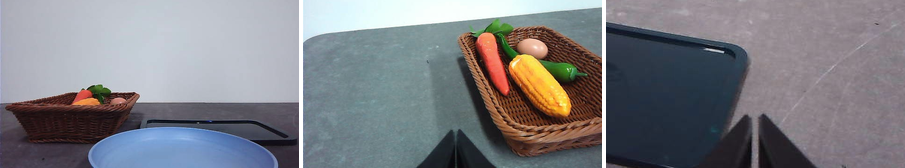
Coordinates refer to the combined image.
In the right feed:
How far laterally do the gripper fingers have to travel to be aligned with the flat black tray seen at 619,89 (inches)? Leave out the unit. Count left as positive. +4.6
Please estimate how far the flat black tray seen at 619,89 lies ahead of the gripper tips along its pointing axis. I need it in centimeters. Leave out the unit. 16.0
